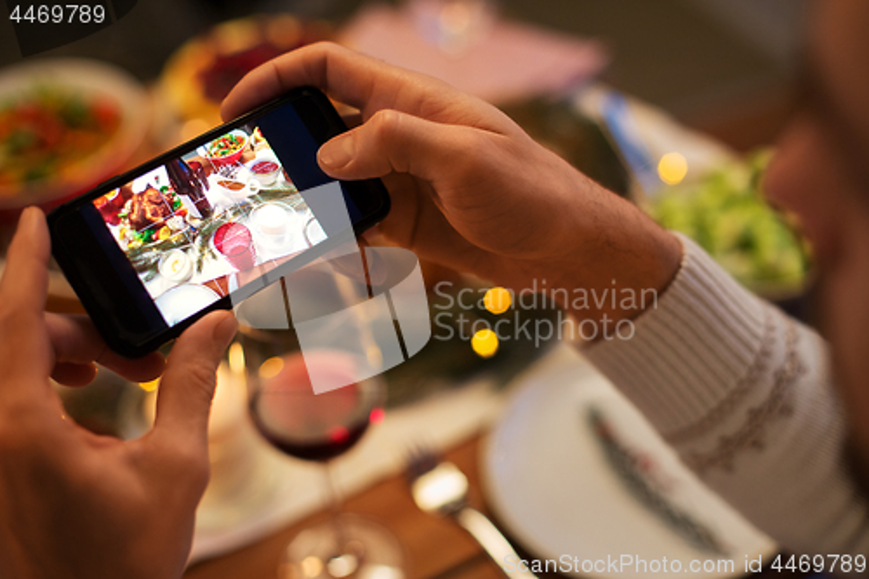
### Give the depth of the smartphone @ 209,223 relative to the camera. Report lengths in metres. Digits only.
0.346

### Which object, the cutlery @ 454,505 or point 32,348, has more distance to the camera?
cutlery @ 454,505

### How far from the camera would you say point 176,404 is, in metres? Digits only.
0.335

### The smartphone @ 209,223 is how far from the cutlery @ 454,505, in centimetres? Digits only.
21.7

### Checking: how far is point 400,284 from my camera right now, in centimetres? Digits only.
37.0

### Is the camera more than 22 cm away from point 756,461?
yep

